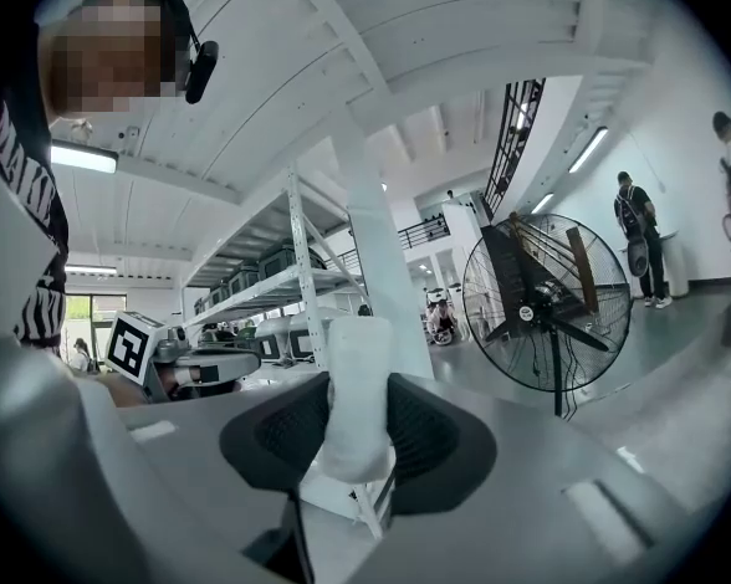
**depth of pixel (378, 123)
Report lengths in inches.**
Depth: 45.8 inches.

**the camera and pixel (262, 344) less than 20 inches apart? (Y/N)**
N

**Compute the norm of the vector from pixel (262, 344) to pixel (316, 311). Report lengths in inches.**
approx 23.8 inches

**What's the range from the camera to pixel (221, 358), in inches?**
I'd estimate 7.3 inches.

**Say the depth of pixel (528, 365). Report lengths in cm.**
Roughly 73.0 centimetres.

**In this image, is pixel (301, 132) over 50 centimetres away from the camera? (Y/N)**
Y

